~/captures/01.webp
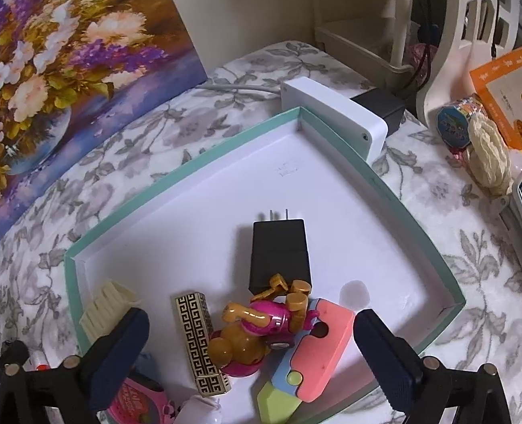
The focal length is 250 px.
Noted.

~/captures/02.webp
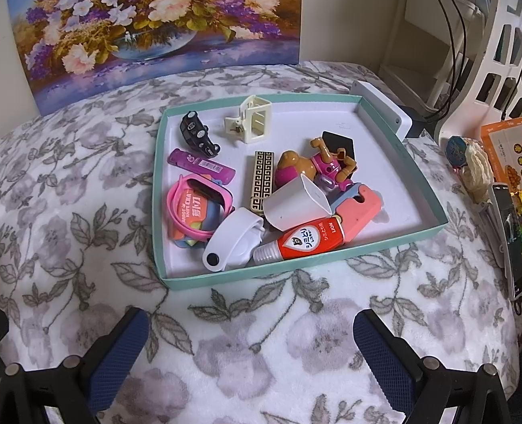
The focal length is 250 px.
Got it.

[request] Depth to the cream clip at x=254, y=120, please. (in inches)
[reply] It's about 10.9 in away.
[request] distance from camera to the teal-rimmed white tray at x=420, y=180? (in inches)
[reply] 9.9 in.
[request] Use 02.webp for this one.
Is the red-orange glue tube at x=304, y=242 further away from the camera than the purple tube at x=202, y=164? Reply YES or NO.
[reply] NO.
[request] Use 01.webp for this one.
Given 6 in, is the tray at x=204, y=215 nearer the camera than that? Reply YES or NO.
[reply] NO.
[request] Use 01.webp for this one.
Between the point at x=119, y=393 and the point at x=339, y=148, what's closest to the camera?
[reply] the point at x=119, y=393
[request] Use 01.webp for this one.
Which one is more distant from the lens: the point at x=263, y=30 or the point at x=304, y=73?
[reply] The point at x=263, y=30, I'd say.
